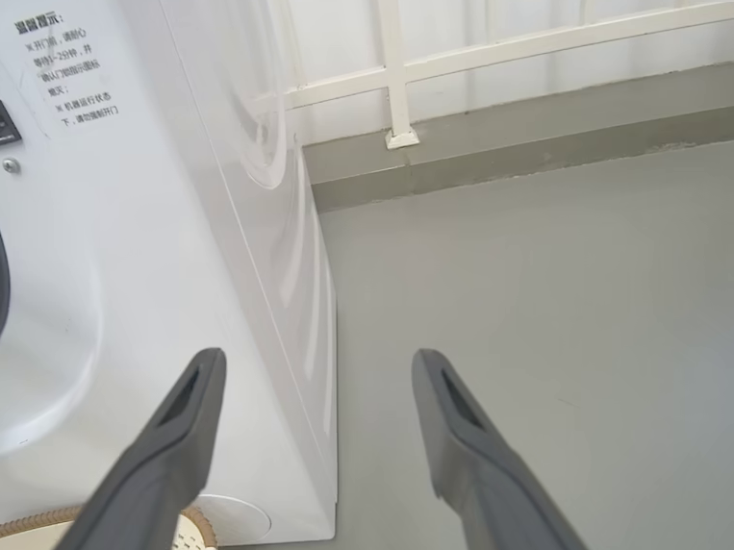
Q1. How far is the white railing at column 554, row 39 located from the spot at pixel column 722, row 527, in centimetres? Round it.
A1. It's about 95 cm.

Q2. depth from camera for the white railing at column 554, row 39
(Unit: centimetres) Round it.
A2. Looks like 106 cm.

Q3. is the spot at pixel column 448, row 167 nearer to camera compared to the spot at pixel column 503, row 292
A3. No.

